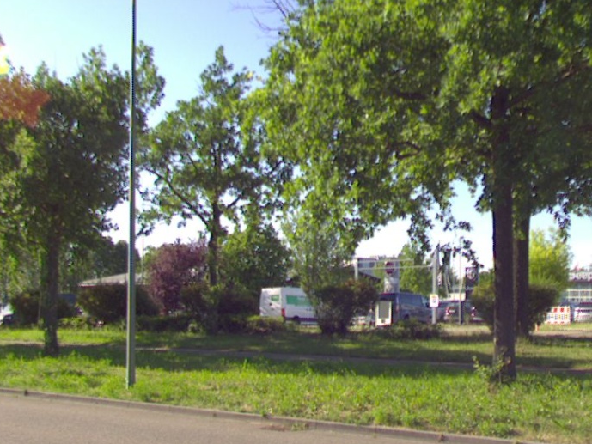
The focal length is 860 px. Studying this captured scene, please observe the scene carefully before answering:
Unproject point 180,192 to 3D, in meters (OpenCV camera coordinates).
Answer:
(-3.90, -0.94, 29.45)

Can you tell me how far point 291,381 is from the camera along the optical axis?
1603 centimetres

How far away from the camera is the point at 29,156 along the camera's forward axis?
19141mm

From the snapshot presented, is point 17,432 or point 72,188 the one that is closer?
point 17,432

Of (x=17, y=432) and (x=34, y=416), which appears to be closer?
(x=17, y=432)

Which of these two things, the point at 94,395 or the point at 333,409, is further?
the point at 94,395

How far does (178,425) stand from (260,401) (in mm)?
1758

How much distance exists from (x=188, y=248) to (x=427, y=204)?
41.5m

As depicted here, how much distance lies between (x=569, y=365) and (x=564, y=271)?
580 inches

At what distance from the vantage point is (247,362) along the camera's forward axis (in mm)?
21026

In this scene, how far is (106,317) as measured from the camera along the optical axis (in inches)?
1451

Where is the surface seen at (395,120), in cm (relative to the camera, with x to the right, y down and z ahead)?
(147, -144, 1262)

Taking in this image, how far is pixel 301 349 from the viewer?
25489 millimetres

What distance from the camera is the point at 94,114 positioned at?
21.7 meters

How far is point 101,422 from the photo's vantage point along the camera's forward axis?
12.6m

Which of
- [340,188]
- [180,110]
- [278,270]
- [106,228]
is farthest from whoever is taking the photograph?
[278,270]

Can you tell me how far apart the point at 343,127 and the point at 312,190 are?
2.17 m

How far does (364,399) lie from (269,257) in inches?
1812

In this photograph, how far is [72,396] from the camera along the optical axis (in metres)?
15.7

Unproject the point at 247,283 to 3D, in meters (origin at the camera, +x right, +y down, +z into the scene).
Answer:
(-3.19, 4.07, 57.82)

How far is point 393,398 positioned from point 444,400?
0.99 meters

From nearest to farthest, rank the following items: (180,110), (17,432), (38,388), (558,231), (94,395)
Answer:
(17,432) < (558,231) < (94,395) < (38,388) < (180,110)

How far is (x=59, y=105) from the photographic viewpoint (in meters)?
20.6
